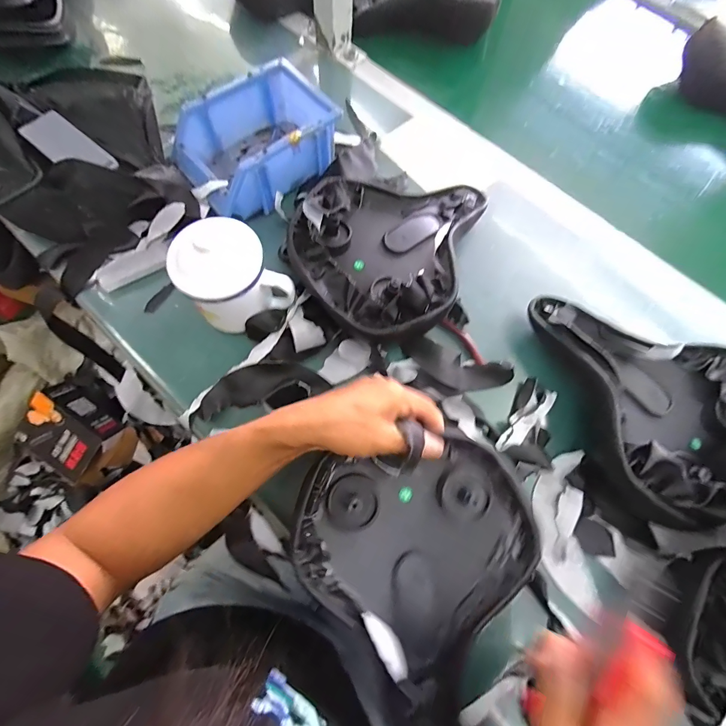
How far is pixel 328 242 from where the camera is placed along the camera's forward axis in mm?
374

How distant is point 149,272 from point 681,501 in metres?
0.564

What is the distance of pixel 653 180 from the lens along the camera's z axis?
55.4 centimetres

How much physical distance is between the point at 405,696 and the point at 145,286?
1.508 ft

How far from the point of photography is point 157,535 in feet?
0.895

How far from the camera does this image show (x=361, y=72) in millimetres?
577

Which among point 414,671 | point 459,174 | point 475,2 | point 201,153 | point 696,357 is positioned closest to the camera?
point 414,671

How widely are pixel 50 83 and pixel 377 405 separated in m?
0.645

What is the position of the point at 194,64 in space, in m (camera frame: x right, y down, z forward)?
(-0.423, -0.751, 0.931)

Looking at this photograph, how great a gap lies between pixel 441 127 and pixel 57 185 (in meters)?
0.479

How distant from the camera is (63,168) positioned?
0.401 meters

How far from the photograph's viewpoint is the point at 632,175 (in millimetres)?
560

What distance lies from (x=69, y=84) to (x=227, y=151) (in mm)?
242

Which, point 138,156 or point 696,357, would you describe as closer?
point 696,357

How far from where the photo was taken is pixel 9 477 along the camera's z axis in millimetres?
728

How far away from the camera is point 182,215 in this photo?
0.421 m

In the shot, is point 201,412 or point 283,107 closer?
point 201,412

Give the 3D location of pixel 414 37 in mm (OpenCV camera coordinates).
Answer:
(93, -589, 669)

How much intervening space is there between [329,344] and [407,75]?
2.122ft

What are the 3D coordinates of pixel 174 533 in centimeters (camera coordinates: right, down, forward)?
(-14.2, 12.8, 27.9)

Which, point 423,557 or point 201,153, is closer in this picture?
point 423,557

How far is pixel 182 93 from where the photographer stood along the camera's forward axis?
545 millimetres

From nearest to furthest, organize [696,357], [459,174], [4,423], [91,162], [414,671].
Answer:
[414,671] < [696,357] < [91,162] < [459,174] < [4,423]
